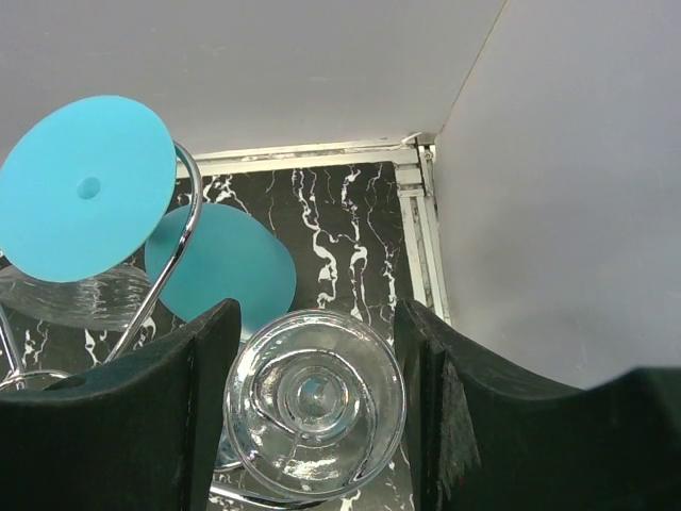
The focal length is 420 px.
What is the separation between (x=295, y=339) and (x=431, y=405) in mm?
55

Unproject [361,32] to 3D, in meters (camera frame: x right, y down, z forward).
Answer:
(0.019, -0.211, 0.387)

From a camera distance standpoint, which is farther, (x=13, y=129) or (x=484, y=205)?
(x=13, y=129)

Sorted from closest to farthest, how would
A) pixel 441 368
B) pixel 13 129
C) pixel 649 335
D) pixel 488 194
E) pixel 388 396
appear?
pixel 441 368 → pixel 388 396 → pixel 649 335 → pixel 488 194 → pixel 13 129

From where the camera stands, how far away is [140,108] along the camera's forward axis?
159 millimetres

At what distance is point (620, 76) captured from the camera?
0.230m

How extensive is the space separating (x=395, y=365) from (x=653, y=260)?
0.550 ft

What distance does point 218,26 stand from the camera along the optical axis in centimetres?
36.6

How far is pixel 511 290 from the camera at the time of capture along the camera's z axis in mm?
367

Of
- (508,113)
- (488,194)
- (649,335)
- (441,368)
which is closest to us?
(441,368)

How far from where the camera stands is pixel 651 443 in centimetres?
3.6

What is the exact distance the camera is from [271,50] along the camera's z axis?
39.9 cm

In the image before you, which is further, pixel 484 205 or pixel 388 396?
pixel 484 205

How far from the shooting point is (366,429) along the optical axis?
128 millimetres

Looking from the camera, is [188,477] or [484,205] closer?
[188,477]

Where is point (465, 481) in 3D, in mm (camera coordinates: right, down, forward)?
(22, 40, 74)

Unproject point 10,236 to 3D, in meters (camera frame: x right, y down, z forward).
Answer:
(-0.121, -0.008, 0.151)

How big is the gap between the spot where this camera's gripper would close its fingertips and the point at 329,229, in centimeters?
37.1

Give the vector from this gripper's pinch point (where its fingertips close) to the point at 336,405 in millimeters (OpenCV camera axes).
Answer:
(7, 29, -19)

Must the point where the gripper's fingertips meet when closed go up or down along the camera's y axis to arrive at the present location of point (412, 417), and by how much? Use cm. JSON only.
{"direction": "down", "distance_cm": 2.8}

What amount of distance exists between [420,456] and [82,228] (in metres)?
0.136

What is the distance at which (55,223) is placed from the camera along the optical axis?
0.497ft

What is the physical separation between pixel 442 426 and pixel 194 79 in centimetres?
43.6

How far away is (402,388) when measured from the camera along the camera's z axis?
129mm

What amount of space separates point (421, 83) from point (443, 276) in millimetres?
230

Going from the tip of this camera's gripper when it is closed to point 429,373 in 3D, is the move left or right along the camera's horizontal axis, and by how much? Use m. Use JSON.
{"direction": "right", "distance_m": 0.028}

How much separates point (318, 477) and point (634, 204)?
215mm
